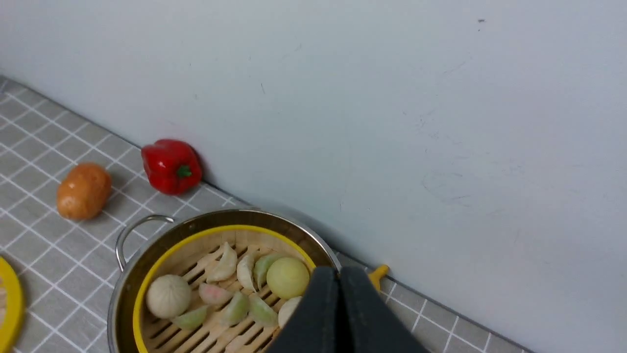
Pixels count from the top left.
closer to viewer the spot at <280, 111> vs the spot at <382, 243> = The spot at <280, 111>
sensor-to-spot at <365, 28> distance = 38.1 cm
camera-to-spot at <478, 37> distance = 33.9 cm
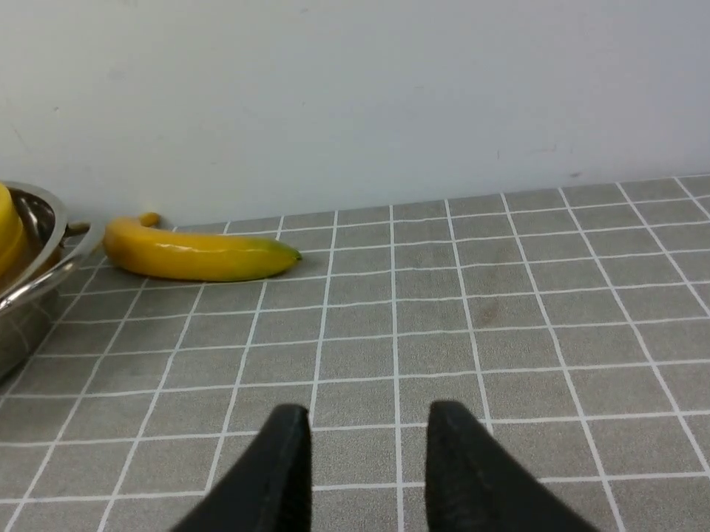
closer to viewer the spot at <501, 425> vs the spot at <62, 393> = The spot at <501, 425>
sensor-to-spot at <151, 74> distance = 49.1 cm
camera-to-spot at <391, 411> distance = 33.6 cm
